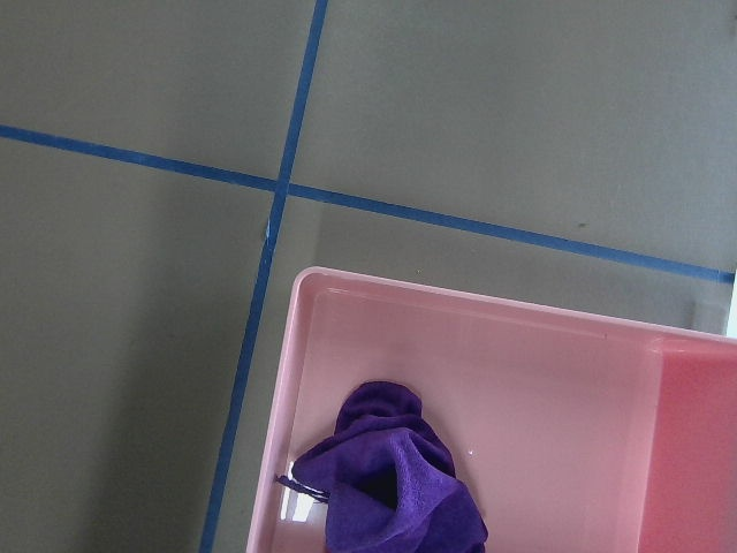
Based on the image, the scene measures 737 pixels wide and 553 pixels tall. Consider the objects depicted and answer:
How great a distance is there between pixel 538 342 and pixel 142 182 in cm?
35.6

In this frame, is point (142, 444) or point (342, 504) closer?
point (342, 504)

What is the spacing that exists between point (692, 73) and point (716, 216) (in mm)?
129

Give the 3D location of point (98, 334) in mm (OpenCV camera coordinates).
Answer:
(-220, 49, 432)

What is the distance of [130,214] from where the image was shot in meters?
0.44

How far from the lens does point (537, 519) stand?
17.19 inches

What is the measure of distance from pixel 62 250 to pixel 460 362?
33.9 centimetres

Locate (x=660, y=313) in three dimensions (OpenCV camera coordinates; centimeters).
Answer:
(24.9, 3.4, 45.6)

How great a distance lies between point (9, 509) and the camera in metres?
0.42

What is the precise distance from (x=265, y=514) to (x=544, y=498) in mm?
228

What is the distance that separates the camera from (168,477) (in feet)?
1.40

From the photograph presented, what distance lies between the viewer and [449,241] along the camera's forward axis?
0.45 metres

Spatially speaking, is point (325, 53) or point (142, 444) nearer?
point (142, 444)

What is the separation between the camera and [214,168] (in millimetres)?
446

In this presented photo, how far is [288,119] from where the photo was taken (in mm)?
452

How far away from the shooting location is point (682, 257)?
0.46 meters

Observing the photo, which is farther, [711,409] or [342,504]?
[711,409]

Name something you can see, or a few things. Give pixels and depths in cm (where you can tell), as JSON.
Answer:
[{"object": "purple rag", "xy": [397, 484], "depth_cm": 34.6}, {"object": "pink tray", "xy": [462, 301]}]
